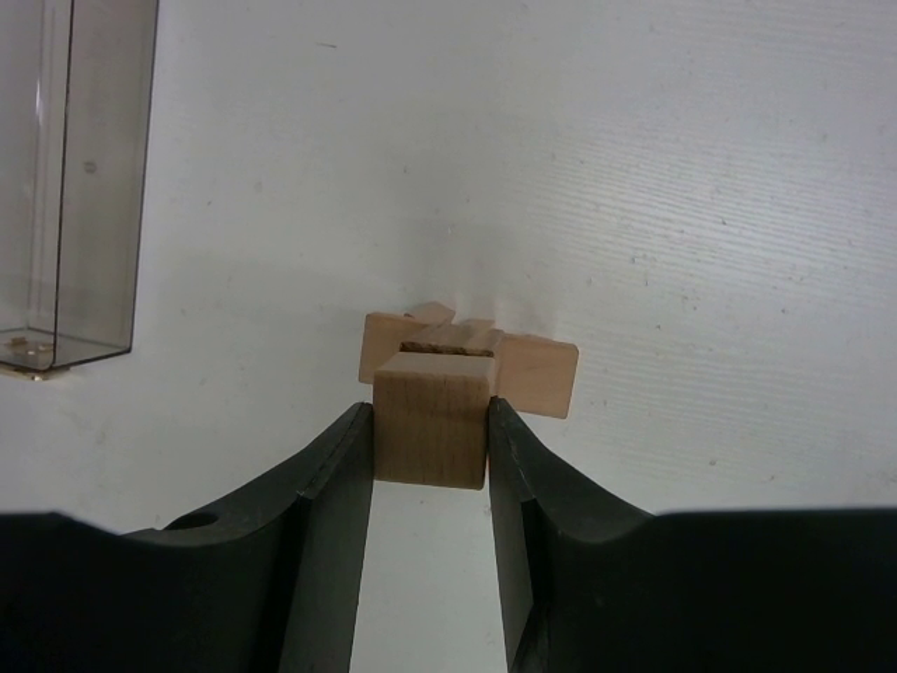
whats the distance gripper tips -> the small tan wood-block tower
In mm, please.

13 mm in a straight line.

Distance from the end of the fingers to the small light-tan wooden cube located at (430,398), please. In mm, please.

11 mm away.

